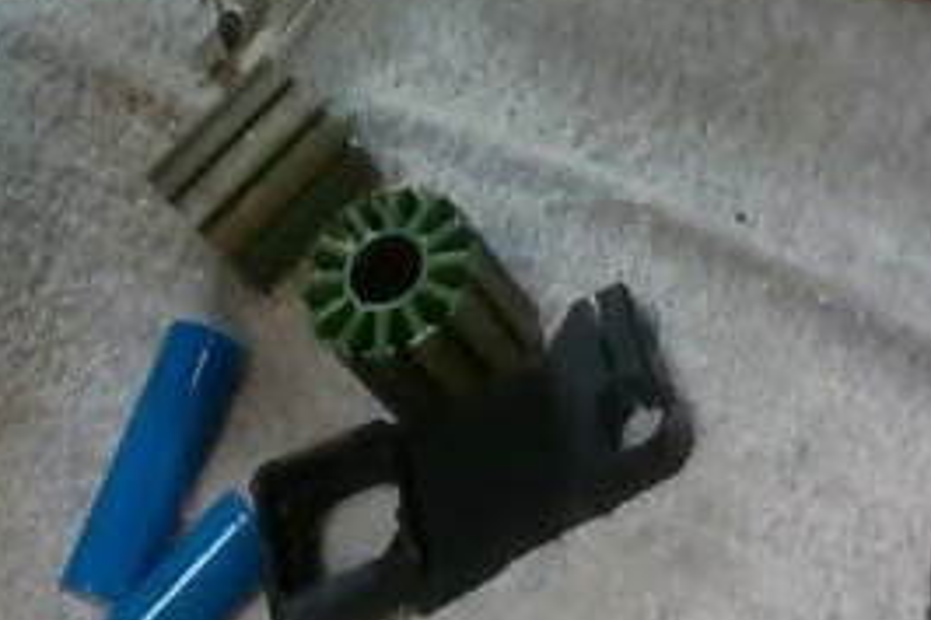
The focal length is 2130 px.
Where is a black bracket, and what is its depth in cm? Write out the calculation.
Location: (544, 453)
Edges: (268, 580), (662, 374)
Size in the image = sqrt((662 - 268)^2 + (580 - 374)^2) = 445 px
Physical size ≈ 9.2 cm
Distance = focal length * physical size / size in the image = 2130 * 9.2 / 445 = 44.0 cm
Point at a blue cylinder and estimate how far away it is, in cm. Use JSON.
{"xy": [201, 583], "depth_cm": 45.1}
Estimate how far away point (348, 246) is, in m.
0.45
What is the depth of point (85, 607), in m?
0.48
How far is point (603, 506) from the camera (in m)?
0.43
